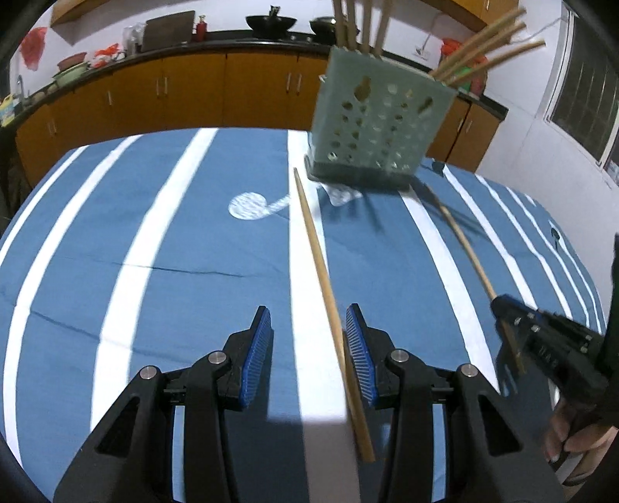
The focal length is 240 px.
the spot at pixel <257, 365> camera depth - 0.09 m.
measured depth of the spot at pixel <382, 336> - 0.09 m.
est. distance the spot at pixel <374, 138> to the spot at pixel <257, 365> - 0.22 m.
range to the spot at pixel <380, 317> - 0.16 m.
